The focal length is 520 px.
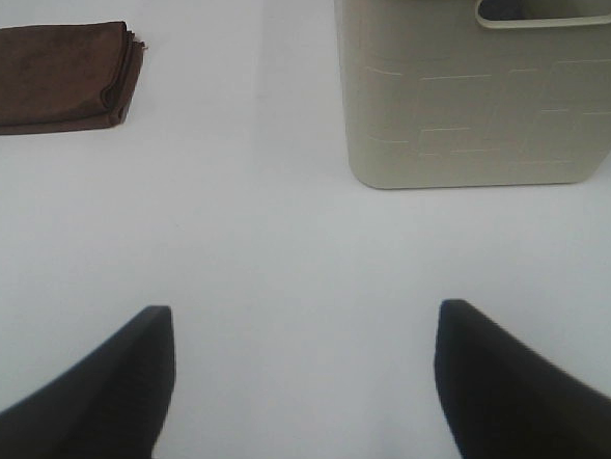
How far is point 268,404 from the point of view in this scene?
347mm

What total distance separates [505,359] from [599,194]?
41.5cm

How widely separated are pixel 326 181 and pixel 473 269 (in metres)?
0.14

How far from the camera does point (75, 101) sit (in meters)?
0.51

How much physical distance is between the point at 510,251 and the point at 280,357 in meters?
0.20

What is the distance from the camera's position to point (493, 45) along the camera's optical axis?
0.33 meters

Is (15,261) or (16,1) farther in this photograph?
(16,1)

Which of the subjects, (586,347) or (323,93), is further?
(323,93)

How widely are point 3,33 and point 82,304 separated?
1.200 feet

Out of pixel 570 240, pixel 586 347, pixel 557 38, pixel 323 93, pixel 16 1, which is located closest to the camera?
pixel 557 38

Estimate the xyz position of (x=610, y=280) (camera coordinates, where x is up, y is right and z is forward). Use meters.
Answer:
(-0.038, 0.227, 0.394)

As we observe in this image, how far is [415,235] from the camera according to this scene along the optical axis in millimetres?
423

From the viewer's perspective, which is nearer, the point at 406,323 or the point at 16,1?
the point at 406,323

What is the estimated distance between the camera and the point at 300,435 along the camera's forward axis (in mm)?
336

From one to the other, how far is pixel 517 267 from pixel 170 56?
16.60 inches

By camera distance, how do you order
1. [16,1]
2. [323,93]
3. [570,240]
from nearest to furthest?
[570,240] → [323,93] → [16,1]

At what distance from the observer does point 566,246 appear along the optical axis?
1.356ft

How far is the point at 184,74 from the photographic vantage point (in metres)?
0.56

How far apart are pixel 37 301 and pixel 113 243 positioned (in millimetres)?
69

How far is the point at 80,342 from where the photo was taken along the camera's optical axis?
37.7cm

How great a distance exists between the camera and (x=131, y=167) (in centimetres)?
47.8

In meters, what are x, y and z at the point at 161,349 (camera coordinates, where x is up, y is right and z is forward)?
(-0.025, -0.030, 0.109)

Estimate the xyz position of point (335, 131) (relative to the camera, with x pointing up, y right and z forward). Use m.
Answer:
(0.095, 0.029, 0.498)
